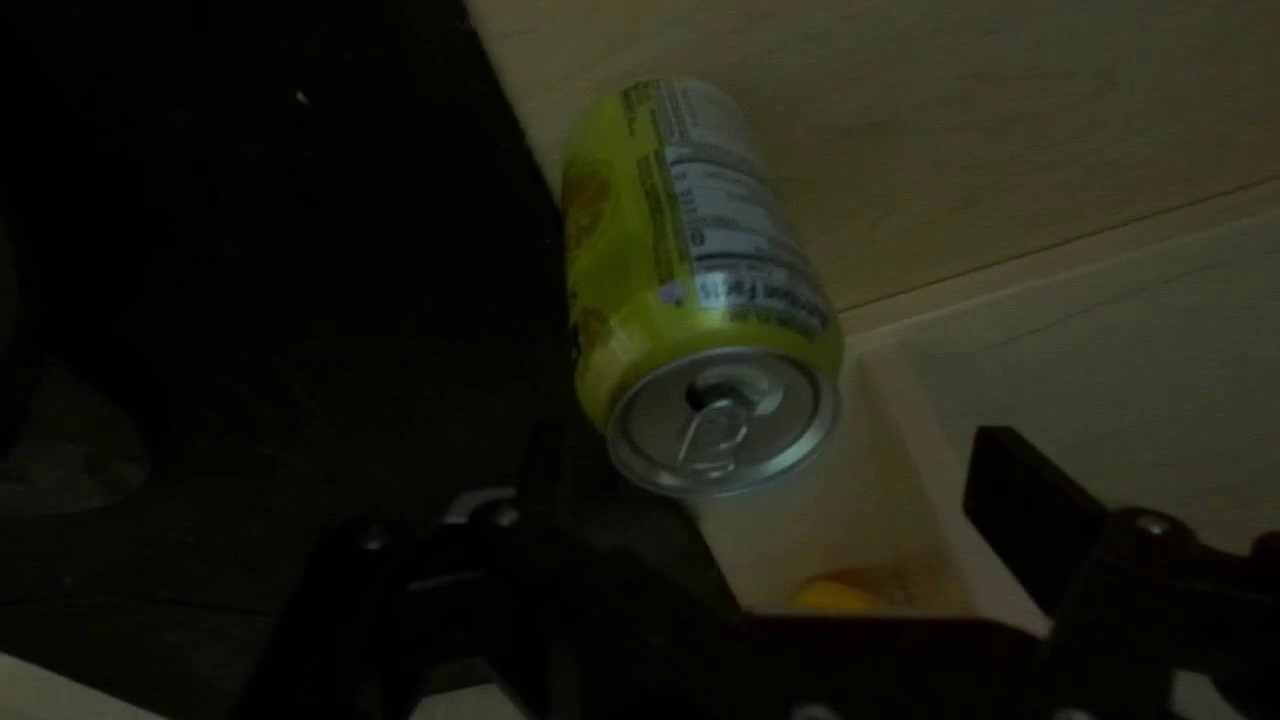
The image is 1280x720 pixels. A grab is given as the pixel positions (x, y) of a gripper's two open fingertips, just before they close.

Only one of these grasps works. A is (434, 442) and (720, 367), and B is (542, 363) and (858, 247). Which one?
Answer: B

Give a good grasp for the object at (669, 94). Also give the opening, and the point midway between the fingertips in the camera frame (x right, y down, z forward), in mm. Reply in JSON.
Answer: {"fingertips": [[534, 352], [866, 282]], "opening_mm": 85, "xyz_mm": [14, -12, 185]}

